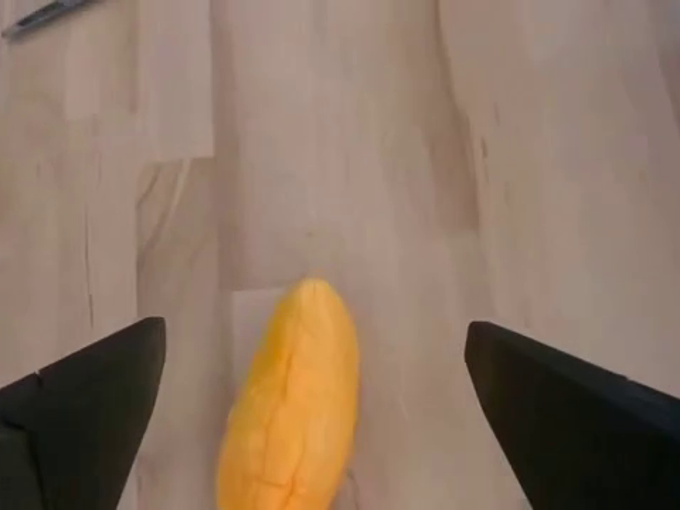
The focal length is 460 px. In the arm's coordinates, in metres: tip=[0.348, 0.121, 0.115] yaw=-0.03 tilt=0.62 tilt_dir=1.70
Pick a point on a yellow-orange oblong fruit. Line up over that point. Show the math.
Yellow-orange oblong fruit: pixel (292, 404)
Where the gripper would land: (328, 352)
Gap right in the picture ≈ -0.014 m
Gap up in the picture ≈ -0.020 m
Picture right, in the arm's axes = (cos(yaw), sin(yaw)) = (cos(-0.03), sin(-0.03)) = (1.000, -0.030)
Picture up, in the arm's axes = (-sin(yaw), cos(yaw)) = (0.030, 1.000)
Move = gap right * picture right + gap up * picture up = -0.014 * (1.000, -0.030) + (-0.020) * (0.030, 1.000) = (-0.015, -0.020) m
New position = tip + move = (0.348, 0.121) + (-0.015, -0.020) = (0.333, 0.101) m
Length of the move = sqrt((-0.015)^2 + (-0.020)^2) = 0.025 m
Lined up before the move (within 0.02 m)? 0.025 >= 0.02, so no
